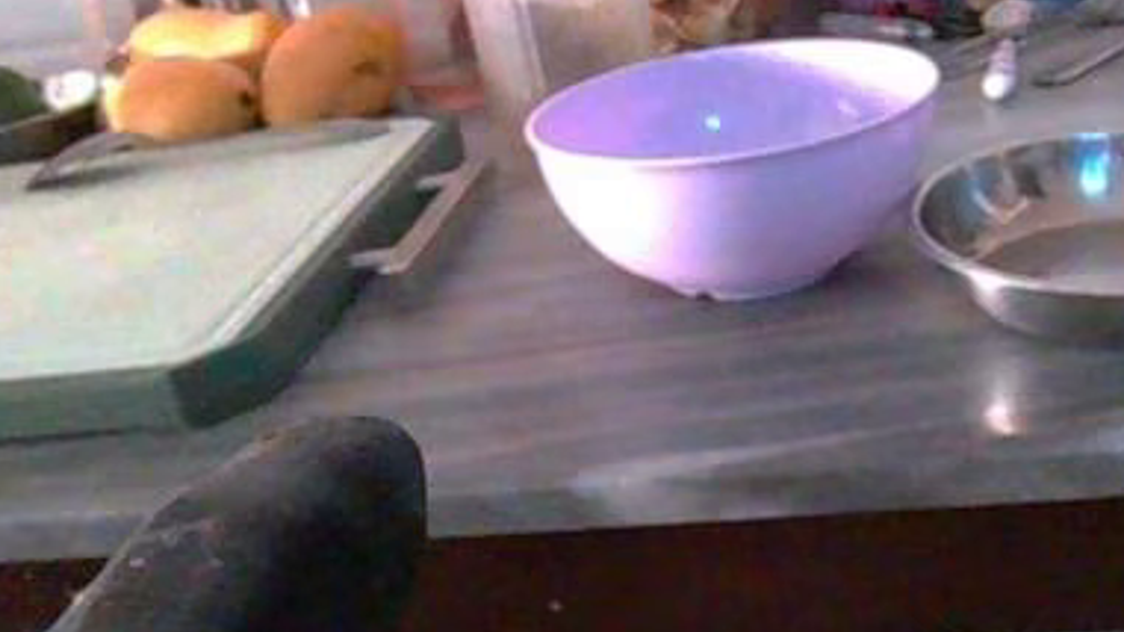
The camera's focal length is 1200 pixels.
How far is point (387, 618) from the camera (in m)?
0.093
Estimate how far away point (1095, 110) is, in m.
0.538
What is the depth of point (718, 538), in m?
0.326
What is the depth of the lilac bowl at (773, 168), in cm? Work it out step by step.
True size ≈ 11.8 cm
Edge pixels: (553, 193), (923, 151)
Size in the image = √((923 − 553)² + (193 − 151)²) = 372 px
Depth = focal length × true size / size in the image = 1200 × 11.8 / 372 = 38.1 cm
